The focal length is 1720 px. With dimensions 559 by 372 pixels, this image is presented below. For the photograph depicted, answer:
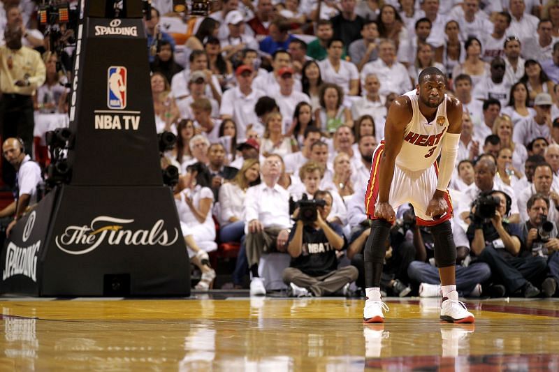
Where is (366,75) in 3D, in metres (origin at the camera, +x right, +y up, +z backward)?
(1.33, 1.69, -26.33)

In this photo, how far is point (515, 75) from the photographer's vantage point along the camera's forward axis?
90.5ft

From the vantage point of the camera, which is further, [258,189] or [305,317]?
[258,189]

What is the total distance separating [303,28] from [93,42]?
501 inches

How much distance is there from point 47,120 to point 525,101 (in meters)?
7.49

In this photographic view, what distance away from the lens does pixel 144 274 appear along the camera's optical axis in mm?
15672

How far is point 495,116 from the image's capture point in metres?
25.1

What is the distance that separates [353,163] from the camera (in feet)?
72.3

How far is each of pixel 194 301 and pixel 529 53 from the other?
49.2 ft

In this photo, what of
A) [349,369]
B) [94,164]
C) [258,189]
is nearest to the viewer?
[349,369]

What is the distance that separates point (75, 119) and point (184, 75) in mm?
9146

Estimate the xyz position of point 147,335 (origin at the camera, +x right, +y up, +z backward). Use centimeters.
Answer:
(-65, -74, -850)

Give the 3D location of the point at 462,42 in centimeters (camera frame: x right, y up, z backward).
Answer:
(309, 242, -2905)

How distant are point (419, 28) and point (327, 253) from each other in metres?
10.2

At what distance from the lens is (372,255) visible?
1110cm

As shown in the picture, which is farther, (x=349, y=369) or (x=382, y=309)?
(x=382, y=309)

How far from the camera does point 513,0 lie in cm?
2942

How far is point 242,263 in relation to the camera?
19.3 metres

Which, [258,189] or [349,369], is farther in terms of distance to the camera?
[258,189]

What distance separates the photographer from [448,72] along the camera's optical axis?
28094mm

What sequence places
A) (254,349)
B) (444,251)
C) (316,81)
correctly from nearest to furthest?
(254,349) < (444,251) < (316,81)

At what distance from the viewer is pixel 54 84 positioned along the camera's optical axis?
23.3 m

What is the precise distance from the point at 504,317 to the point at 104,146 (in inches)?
204
